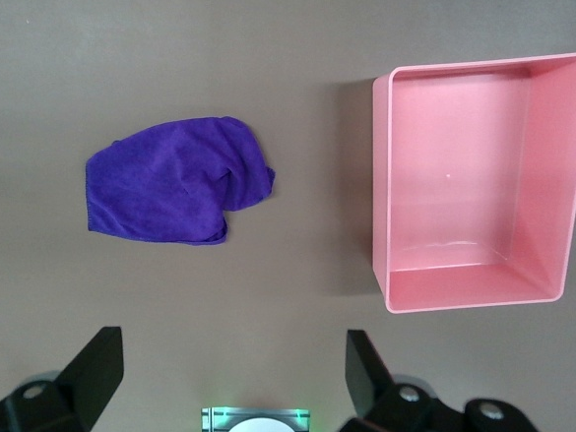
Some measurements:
Q1. You're trying to reach the cloth at column 163, row 186. Move left or right?
A: left B: right
A1. A

Q2. how far in front of the tool tip is the cloth at column 163, row 186, along the approach
A: 222 mm B: 413 mm
A2. B

Q3. In the camera's picture, would you move the gripper up or down to point at the cloth at column 163, row 186?
A: down B: up
A3. B

